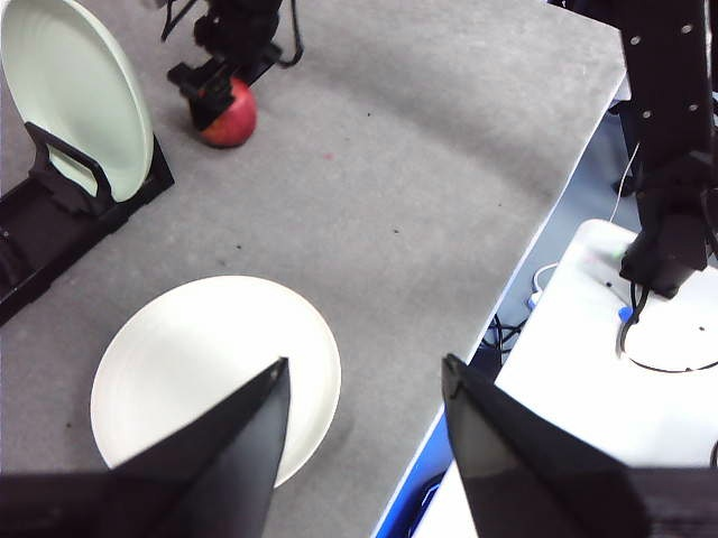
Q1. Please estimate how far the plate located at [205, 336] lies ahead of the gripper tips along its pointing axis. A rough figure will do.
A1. 0.30 meters.

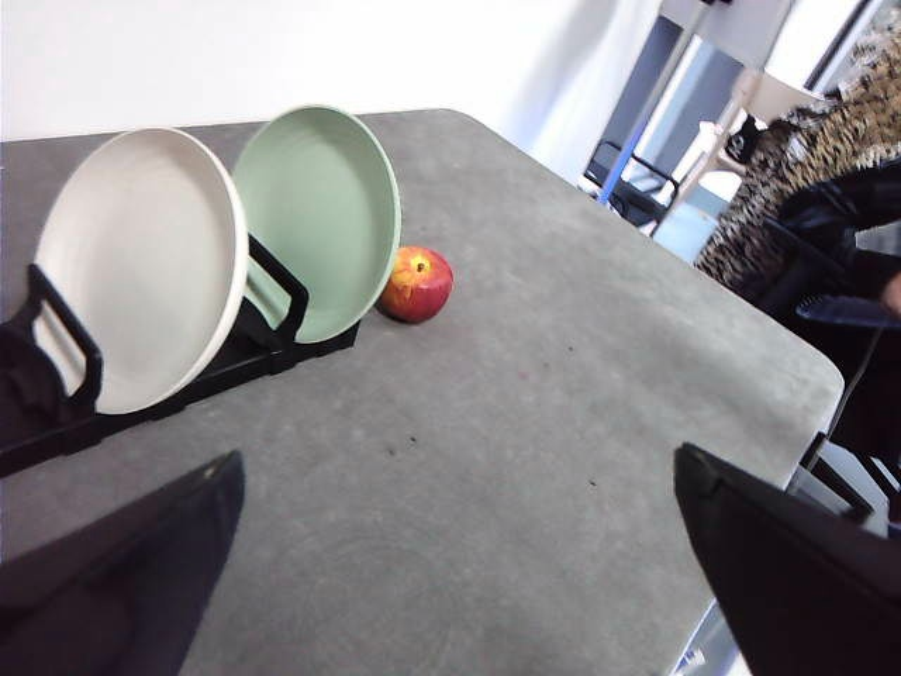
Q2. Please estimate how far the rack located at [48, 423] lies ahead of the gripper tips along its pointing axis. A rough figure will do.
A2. 0.26 meters.

